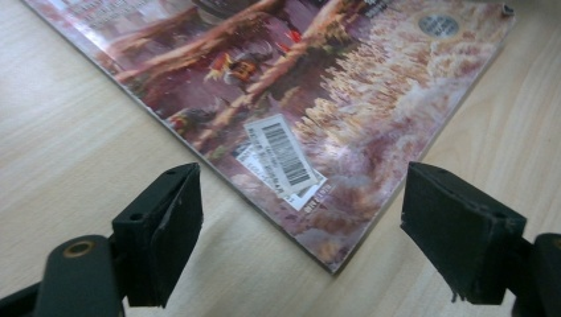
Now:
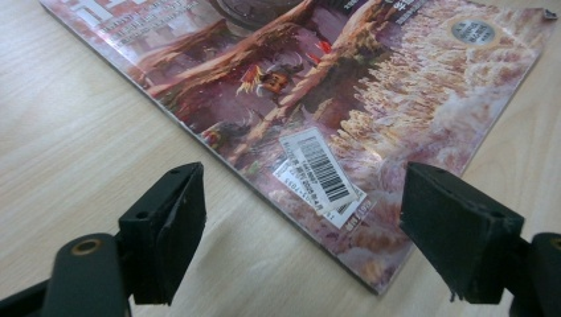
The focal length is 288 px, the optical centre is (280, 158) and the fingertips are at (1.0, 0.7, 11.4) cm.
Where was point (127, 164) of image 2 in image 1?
[93, 148]
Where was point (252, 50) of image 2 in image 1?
[222, 38]
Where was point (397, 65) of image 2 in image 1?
[364, 56]
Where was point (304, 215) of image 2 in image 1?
[265, 198]
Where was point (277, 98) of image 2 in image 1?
[244, 85]
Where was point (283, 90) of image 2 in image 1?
[251, 78]
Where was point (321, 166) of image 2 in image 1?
[284, 152]
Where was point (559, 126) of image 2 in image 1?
[511, 116]
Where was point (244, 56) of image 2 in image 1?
[214, 44]
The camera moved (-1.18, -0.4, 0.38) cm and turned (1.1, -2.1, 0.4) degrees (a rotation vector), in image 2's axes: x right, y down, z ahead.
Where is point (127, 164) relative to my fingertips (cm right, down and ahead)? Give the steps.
Same point in image 1: (93, 148)
Lens distortion: small, but there's too little parallax to triangulate reliably
Estimated depth ≈ 13.4 cm
Right of the camera = (x − centre x) × depth ÷ focal length = (127 − 280) × 13.4 ÷ 288 = -7.1 cm
Down from the camera = (y − centre y) × depth ÷ focal length = (164 − 158) × 13.4 ÷ 288 = 0.3 cm
Offset = (right, down, depth) − fingertips = (-7.1, 0.3, 13.4) − (1.0, 0.7, 11.4) = (-8.1, -0.4, 2.0) cm
Between the fingers? no
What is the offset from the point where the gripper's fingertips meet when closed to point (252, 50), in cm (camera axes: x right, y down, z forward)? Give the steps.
Same point in image 1: (222, 38)
Lens distortion: small
Without the rotation = (222, 38) rotated by (-1.1, 2.1, -0.4) degrees = (233, 46)
Parallax in x = 233 − 252 = -19 px
Pixels from centre = 233 − 280 = -47 px
Depth = (focal length × move right − pixels from centre × move ahead) ÷ parallax = (288 × (-1.18) − (-47) × 0.38) ÷ (-19) = (-339.84 − (-17.86)) ÷ (-19) = -321.98 ÷ (-19) = 16.9 cm
Right of the camera = (x − centre x) × depth ÷ focal length = (252 − 280) × 16.9 ÷ 288 = -1.6 cm
Down from the camera = (y − centre y) × depth ÷ focal length = (50 − 158) × 16.9 ÷ 288 = -6.3 cm
Offset = (right, down, depth) − fingertips = (-1.6, -6.3, 16.9) − (1.0, 0.7, 11.4) = (-2.6, -7.0, 5.5) cm
Between the fingers? no
